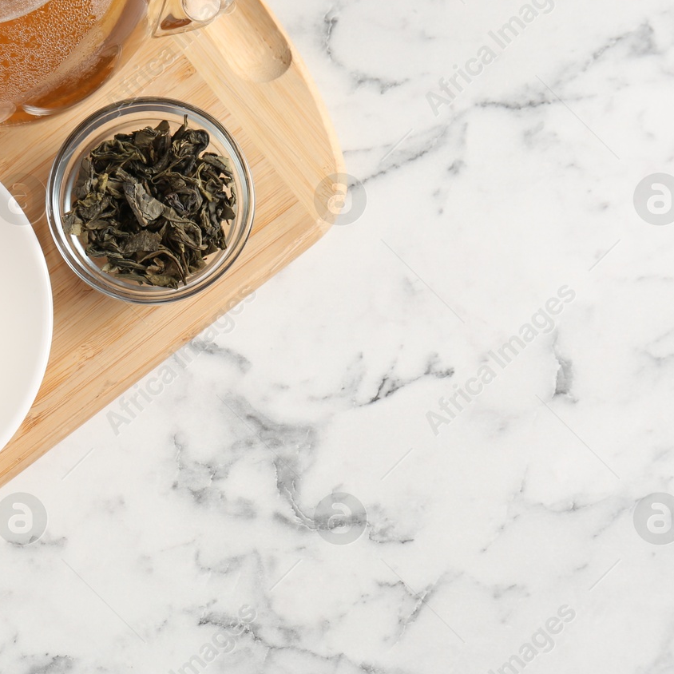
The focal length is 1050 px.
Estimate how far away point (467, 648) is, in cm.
49.6
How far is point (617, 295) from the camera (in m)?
0.501
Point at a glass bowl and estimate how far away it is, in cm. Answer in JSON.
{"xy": [125, 124], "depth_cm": 42.3}
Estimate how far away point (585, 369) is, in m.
0.500
